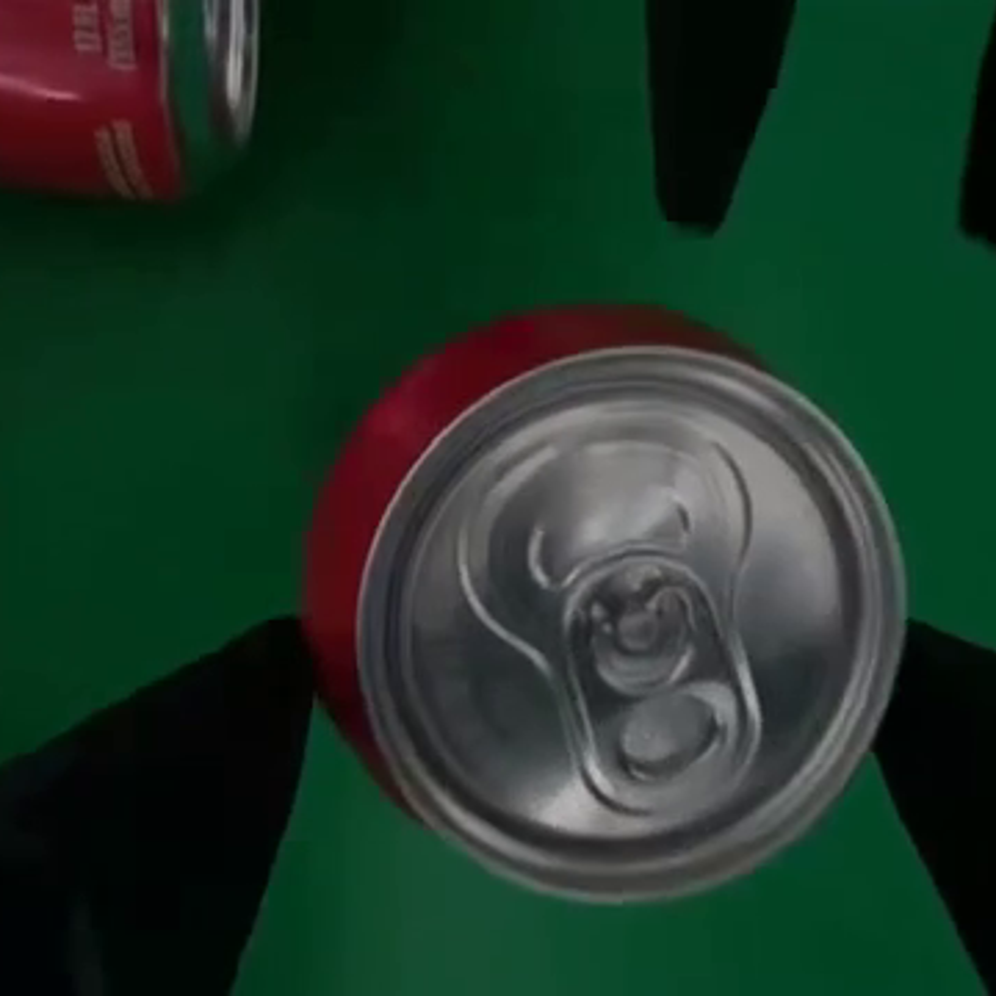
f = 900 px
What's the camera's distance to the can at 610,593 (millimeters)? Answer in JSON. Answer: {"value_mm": 87}
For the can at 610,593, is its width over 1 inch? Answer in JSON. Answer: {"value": true}
